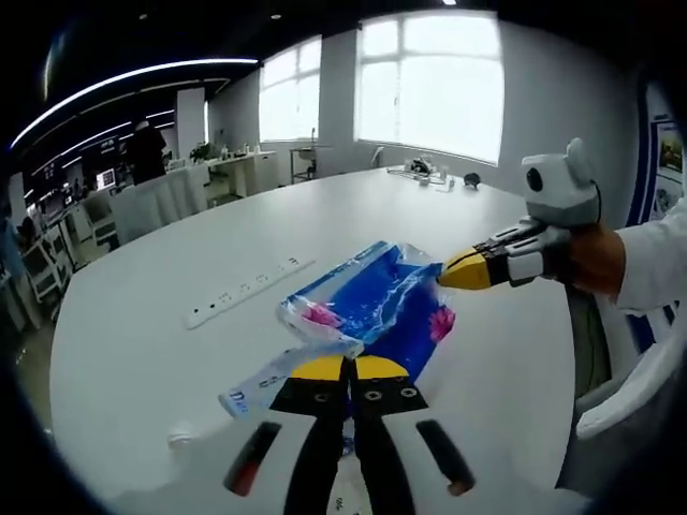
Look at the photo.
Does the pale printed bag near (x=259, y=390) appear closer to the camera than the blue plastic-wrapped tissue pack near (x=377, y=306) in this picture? no
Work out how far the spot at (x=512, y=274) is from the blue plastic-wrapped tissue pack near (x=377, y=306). ~11.5 centimeters
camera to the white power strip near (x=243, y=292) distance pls ~38.1 centimeters
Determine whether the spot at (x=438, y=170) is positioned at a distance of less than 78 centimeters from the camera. no
